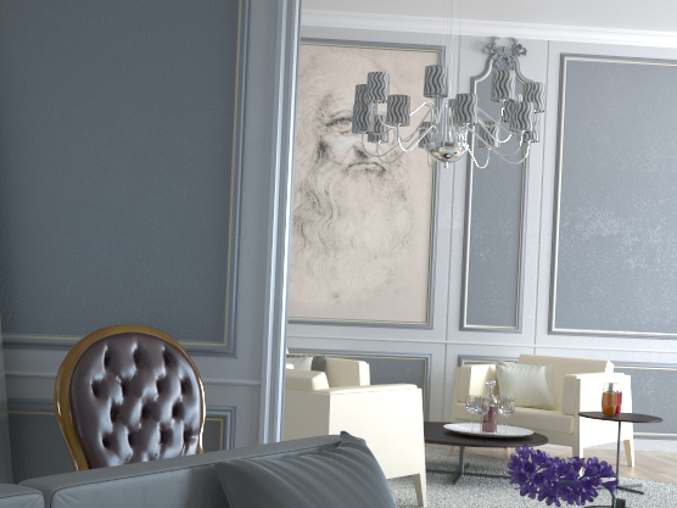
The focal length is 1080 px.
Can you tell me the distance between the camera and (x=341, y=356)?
6.98 m

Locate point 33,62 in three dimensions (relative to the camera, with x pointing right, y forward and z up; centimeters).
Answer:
(-92, 323, 58)

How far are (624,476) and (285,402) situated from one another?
2410 mm

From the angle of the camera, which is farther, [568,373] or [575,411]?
[568,373]

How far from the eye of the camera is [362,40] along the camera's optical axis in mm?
7061

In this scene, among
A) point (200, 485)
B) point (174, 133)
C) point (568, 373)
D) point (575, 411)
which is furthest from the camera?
point (568, 373)

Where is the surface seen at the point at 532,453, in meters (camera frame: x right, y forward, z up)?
(0.45, 2.53, -0.47)

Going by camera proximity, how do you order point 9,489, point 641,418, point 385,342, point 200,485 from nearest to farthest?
point 9,489 < point 200,485 < point 641,418 < point 385,342

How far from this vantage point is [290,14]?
3.34 metres

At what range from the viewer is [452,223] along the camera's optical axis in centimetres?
710

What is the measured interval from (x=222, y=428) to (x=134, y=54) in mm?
1167

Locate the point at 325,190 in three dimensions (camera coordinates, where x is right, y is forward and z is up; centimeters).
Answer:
(-8, 700, 41)

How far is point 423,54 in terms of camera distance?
7.10 m

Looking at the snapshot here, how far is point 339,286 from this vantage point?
6993mm

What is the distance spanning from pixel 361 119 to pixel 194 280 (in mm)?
2523

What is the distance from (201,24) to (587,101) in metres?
4.44

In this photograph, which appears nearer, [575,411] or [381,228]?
[575,411]

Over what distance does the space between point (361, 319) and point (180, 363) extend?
3958mm

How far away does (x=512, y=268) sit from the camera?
7.13 meters

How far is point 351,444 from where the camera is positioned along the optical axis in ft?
6.26

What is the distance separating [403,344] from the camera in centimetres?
703

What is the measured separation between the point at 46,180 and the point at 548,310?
4569 millimetres

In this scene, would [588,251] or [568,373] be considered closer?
[568,373]
